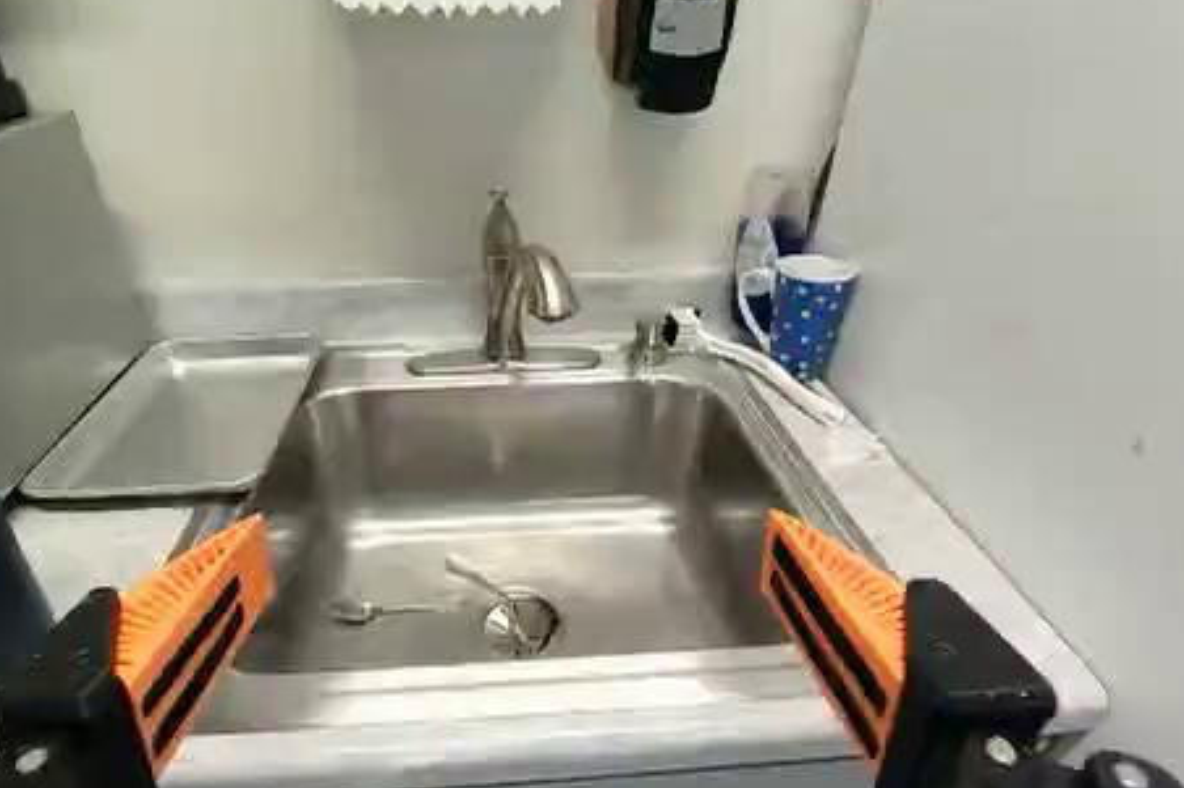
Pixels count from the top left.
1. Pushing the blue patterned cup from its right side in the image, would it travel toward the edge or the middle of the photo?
the middle
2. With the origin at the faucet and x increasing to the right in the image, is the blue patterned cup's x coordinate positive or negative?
positive
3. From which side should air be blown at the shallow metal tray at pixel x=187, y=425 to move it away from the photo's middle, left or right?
right
